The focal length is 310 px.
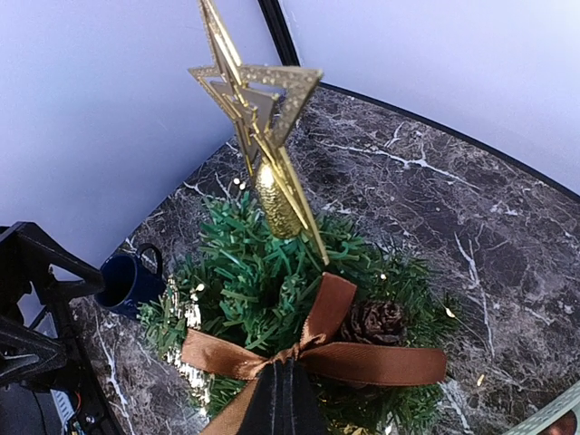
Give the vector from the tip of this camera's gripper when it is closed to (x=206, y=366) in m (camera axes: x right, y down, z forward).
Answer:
(-0.028, 0.002, 0.008)

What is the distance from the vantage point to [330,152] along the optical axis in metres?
0.52

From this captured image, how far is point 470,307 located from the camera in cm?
31.6

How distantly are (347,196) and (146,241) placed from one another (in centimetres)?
36.5

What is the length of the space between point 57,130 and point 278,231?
1.677 feet

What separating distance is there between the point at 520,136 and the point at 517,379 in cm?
35.5

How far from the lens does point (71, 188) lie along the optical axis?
1.571ft

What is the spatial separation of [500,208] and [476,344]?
0.643 feet

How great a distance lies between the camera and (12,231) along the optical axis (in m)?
0.16

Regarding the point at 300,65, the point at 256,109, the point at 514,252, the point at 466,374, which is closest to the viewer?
the point at 256,109

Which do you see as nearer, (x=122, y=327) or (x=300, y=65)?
(x=122, y=327)

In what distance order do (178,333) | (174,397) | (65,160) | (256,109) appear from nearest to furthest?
(256,109) → (178,333) → (174,397) → (65,160)

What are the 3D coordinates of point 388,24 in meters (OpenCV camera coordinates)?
(0.175, -0.319, 0.422)

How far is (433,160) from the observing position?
443 millimetres

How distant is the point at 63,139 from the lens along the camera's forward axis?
431 millimetres

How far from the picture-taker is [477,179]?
1.317 ft

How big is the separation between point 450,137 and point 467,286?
10.24 inches

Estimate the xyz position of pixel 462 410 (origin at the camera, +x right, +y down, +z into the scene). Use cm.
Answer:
(19.9, 21.1, 25.7)

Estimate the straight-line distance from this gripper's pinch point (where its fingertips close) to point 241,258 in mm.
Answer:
44

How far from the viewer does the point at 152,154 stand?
570mm

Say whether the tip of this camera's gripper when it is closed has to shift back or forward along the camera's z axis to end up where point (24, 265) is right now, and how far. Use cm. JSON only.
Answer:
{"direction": "forward", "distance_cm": 8.3}

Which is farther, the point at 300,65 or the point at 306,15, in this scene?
the point at 300,65

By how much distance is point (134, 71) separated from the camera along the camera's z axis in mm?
463

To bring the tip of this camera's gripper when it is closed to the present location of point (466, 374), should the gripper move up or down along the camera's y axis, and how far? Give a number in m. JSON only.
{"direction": "down", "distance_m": 0.124}

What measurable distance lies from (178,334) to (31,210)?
0.52 meters

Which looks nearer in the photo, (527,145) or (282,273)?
(282,273)

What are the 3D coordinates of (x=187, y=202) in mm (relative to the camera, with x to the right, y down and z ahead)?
(-175, -29, 557)
